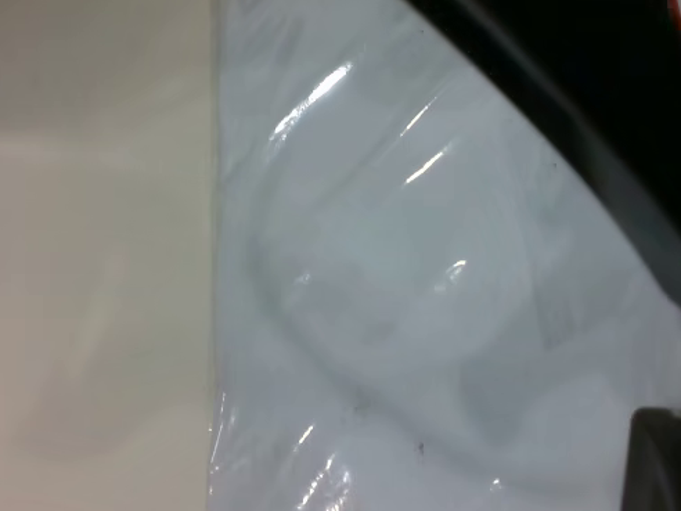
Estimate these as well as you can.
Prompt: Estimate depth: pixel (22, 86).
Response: 41.6 cm

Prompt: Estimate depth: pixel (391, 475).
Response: 24.8 cm

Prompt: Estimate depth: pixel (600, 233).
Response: 25.4 cm

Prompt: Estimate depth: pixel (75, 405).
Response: 31.1 cm

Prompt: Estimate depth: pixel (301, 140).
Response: 32.1 cm

